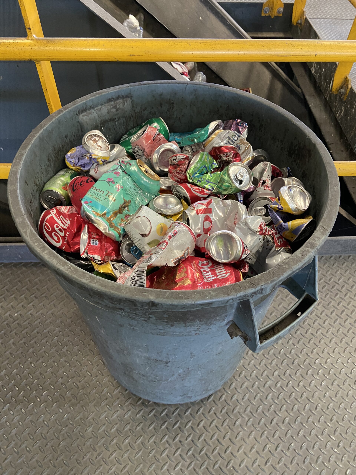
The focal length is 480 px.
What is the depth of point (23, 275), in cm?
128.4
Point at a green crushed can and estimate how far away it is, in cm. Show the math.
Pixel: (217, 178)
Opposite edges: (188, 168), (251, 183)
Size in the image = sqrt((251 - 188)^2 + (183 - 168)^2) = 65 px
Physical size ≈ 12.3 cm
Depth = focal length * physical size / size in the image = 480 * 12.3 / 65 = 90.8 cm
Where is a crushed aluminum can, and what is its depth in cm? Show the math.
Pixel: (194, 275)
Opposite edges: (146, 279), (240, 272)
Size in the image = sqrt((240 - 146)^2 + (279 - 272)^2) = 94 px
Physical size ≈ 14.8 cm
Depth = focal length * physical size / size in the image = 480 * 14.8 / 94 = 75.6 cm
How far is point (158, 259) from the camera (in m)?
0.75
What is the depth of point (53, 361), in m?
1.11
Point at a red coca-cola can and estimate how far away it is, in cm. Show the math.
Pixel: (62, 228)
Opposite edges: (44, 210), (80, 249)
Size in the image = sqrt((80 - 44)^2 + (249 - 210)^2) = 53 px
Physical size ≈ 9.3 cm
Depth = focal length * physical size / size in the image = 480 * 9.3 / 53 = 84.2 cm
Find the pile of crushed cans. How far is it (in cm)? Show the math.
Pixel: (174, 206)
Opposite edges: (41, 203), (307, 208)
Size in the image = sqrt((307 - 41)^2 + (208 - 203)^2) = 266 px
Physical size ≈ 48.4 cm
Depth = focal length * physical size / size in the image = 480 * 48.4 / 266 = 87.3 cm
